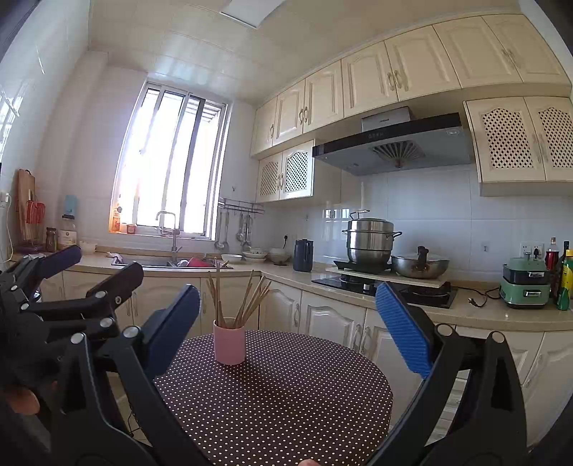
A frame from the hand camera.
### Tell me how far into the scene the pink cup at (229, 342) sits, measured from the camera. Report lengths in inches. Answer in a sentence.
The pink cup at (229, 342) has a depth from the camera of 18.0 in.

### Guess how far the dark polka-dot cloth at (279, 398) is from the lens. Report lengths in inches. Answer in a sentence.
From the lens, the dark polka-dot cloth at (279, 398) is about 13.7 in away.

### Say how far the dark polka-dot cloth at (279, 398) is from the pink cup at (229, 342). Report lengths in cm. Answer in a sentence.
Between the dark polka-dot cloth at (279, 398) and the pink cup at (229, 342), the distance is 18.0 cm.

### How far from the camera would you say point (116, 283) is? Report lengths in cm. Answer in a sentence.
From the lens, point (116, 283) is about 10.3 cm away.

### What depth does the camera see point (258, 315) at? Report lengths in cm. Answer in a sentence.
Point (258, 315) sits 143.5 cm from the camera.

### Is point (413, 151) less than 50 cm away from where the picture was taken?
no

